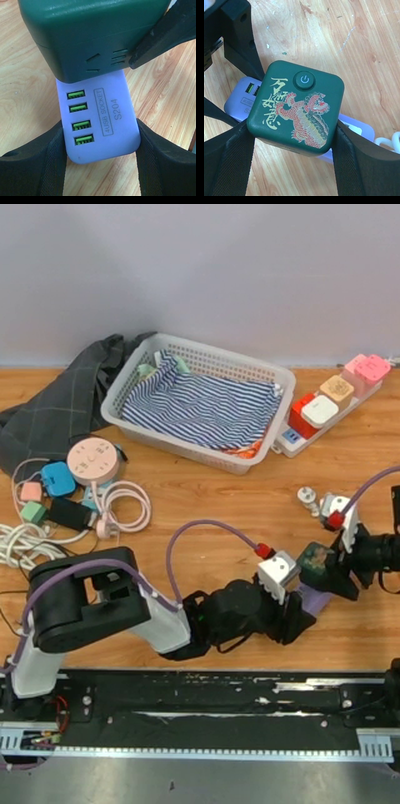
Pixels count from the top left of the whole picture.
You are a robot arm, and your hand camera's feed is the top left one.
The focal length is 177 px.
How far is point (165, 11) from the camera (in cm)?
6.6
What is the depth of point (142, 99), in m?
0.194
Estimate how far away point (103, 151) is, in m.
0.109
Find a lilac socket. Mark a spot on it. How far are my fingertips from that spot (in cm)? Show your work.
Where the fingertips would meet: at (103, 121), depth ≈ 14.9 cm
Lilac socket: at (104, 118), depth ≈ 11.5 cm
Ahead = object depth − fingertip depth = 11.5 − 14.9 = -3.4 cm
Right of the fingertips ≈ 0.1 cm
Down from the fingertips ≈ -0.7 cm
Straight-line distance = √(ahead² + right² + down²) = √((-3.4)² + 0.1² + (-0.7)²) = 3.5 cm
